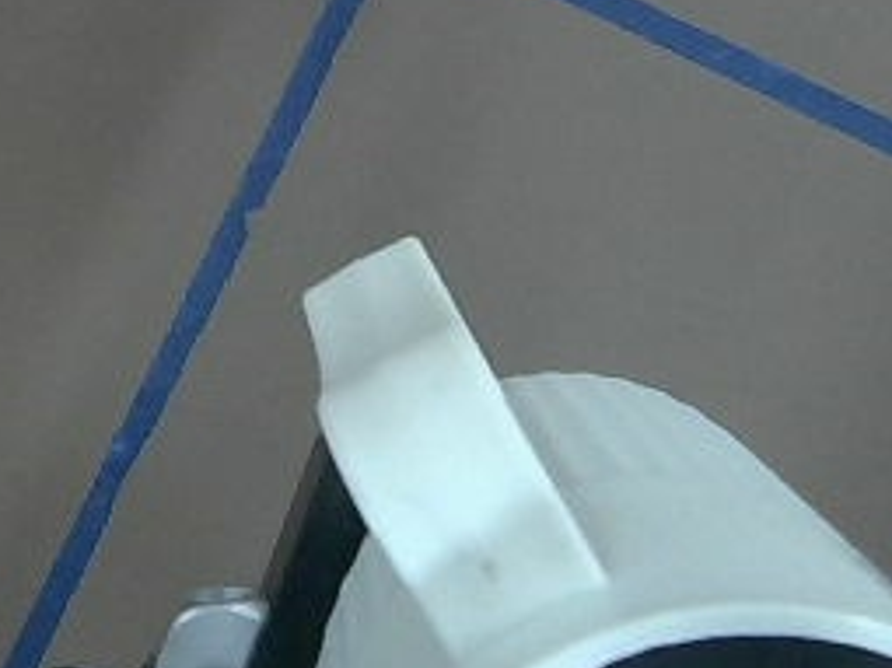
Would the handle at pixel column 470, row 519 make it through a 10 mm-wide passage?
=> no
